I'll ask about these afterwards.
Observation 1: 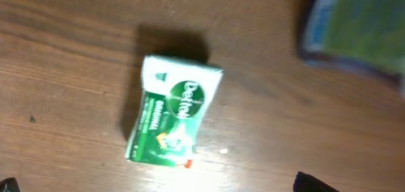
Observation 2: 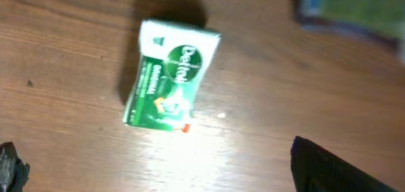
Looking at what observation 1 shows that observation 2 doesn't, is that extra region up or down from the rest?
up
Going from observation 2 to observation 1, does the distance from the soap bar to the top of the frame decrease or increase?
increase
